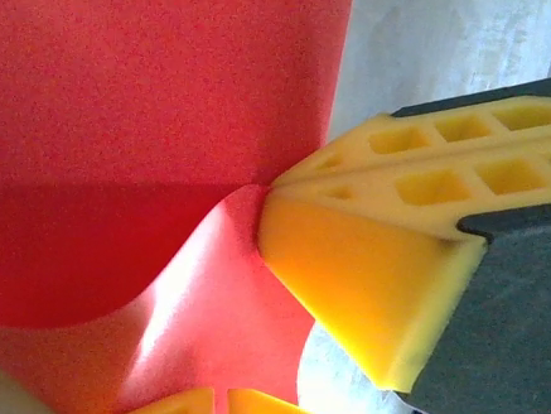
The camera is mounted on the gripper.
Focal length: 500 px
Assess if the point at [290, 371] is at a larger distance from the camera than the point at [474, 364]. Format: JSON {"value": true}
i need the depth for the point at [492, 23]
I need it in millimeters. Roughly is fine. Format: JSON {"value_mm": 237}
Looking at this photo, what's the depth of the point at [68, 301]? I need it in millimeters. Roughly is fine. Format: JSON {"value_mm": 61}
What distance is the point at [511, 410] from the camera at? I need it in millimeters. Roughly is fine. Format: JSON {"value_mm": 88}
I'm wondering how far the point at [511, 410] is from the point at [290, 371]. I need it in millimeters. Roughly is fine. Format: JSON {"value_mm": 57}
Depth reading at the point at [259, 229]? I need it in millimeters. Roughly is fine. Format: JSON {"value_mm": 98}
Determine whether the point at [404, 171] is located at a distance greater than 40 millimetres from the camera. Format: JSON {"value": true}
